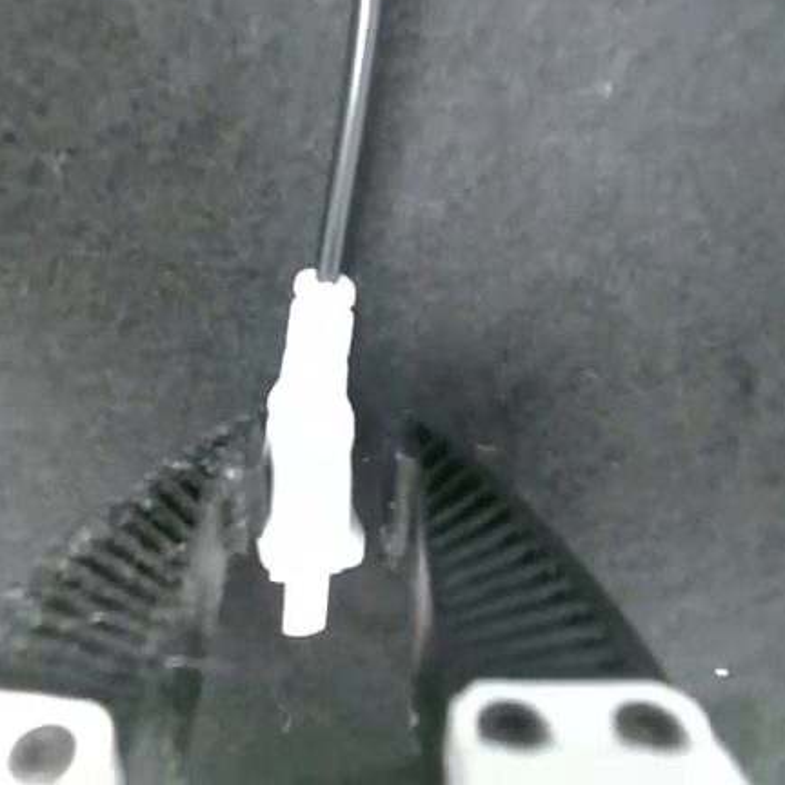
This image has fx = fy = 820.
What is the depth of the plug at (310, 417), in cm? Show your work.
True span ≈ 5.5 cm
Edge pixels: (310, 269), (310, 635)
Span in pixels = 635 − 269 = 366 px
Distance = focal length × true span / span in pixels = 820 × 5.5 / 366 = 12.3 cm
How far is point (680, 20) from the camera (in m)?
0.100
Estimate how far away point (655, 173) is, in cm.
10.9
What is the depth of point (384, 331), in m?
0.121
